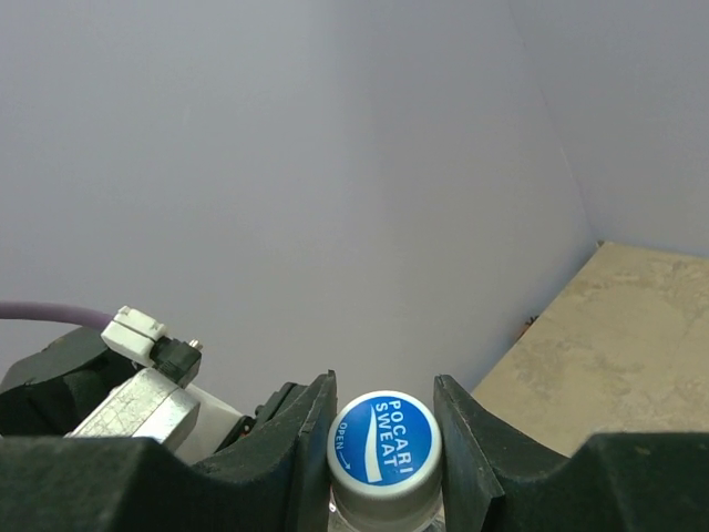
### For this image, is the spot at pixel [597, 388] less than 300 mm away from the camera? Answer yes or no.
no

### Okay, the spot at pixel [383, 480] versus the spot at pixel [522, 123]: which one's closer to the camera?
the spot at pixel [383, 480]

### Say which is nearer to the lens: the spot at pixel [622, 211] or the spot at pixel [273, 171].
the spot at pixel [273, 171]

